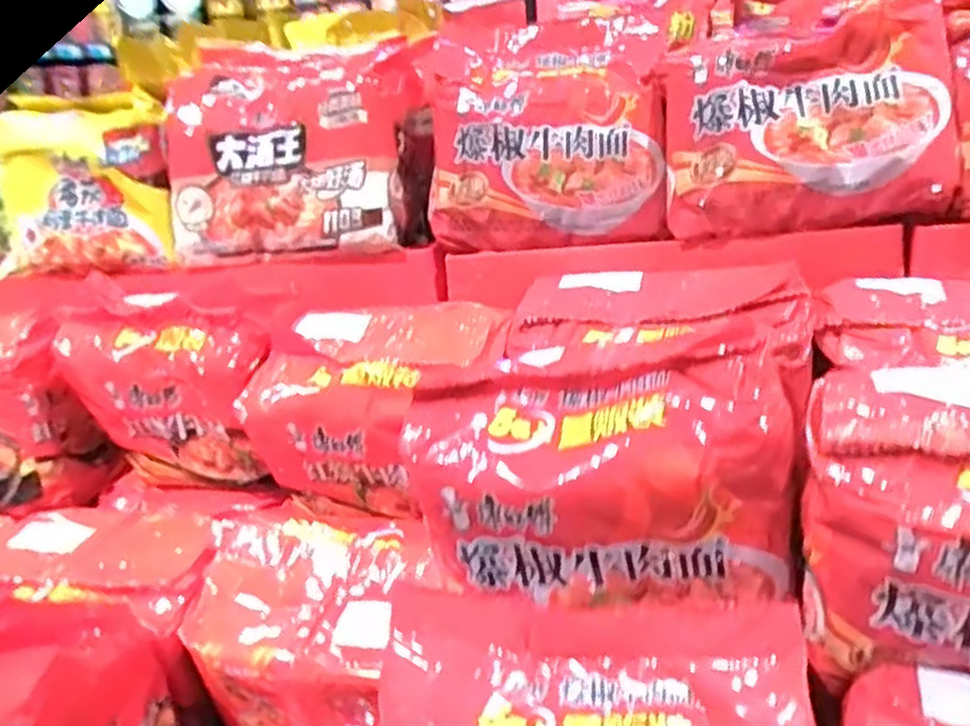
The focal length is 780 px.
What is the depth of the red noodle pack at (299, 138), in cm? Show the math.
Edges: (165, 150), (433, 150)
Actual span: about 23.9 cm
Span in pixels = 433 - 165 = 268 px
Depth = focal length * actual span / span in pixels = 780 * 23.9 / 268 = 69.6 cm
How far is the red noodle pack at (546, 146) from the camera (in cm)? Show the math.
Edges: (546, 23), (546, 248)
Actual span: about 18.9 cm
Span in pixels = 248 - 23 = 225 px
Depth = focal length * actual span / span in pixels = 780 * 18.9 / 225 = 65.5 cm
